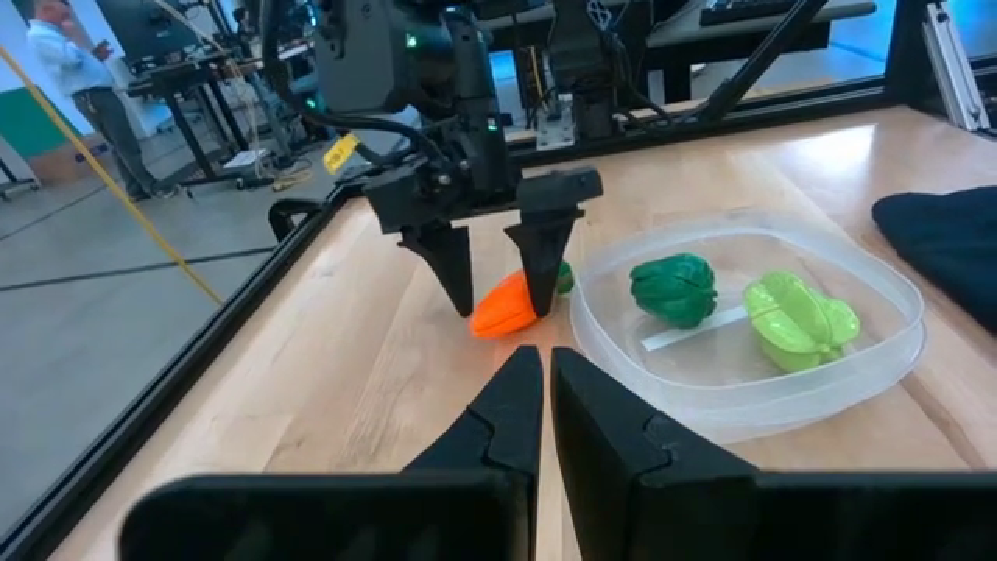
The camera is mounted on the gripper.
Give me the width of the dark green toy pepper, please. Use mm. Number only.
52
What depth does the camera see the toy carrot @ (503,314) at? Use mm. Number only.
373
